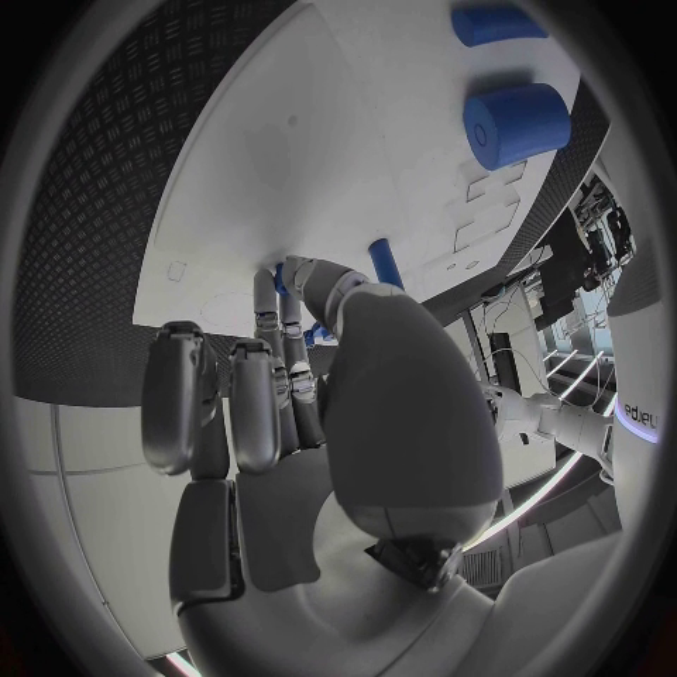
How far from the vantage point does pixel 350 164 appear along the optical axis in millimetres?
82

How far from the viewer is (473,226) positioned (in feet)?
0.43

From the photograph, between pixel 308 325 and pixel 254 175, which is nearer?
pixel 254 175

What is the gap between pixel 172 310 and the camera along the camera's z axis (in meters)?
0.13

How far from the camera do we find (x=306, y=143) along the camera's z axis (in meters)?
0.07

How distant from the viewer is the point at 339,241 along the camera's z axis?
0.445 feet

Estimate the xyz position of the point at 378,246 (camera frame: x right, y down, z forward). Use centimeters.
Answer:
(3.5, -5.7, 14.0)

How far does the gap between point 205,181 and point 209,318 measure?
5.10 inches

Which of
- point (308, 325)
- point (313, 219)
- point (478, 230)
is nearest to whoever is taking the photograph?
point (313, 219)

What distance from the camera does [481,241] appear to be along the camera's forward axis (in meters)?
0.18

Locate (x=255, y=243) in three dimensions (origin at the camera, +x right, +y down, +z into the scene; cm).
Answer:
(-5.0, -4.9, 11.0)

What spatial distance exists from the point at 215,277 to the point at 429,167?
0.16 m

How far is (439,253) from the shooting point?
0.615 ft

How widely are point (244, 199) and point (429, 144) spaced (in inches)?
4.03

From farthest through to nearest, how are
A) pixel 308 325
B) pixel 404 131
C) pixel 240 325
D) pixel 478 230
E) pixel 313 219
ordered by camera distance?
pixel 308 325, pixel 240 325, pixel 478 230, pixel 313 219, pixel 404 131

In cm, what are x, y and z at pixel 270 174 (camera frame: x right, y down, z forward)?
(-3.0, -6.2, 7.4)

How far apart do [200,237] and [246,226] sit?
28 mm

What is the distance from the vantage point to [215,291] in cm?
13.6

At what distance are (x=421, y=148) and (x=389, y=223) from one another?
0.178 ft

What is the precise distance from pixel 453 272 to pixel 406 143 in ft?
0.74

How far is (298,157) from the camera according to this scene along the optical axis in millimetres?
71

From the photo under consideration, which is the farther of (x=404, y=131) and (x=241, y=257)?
(x=241, y=257)
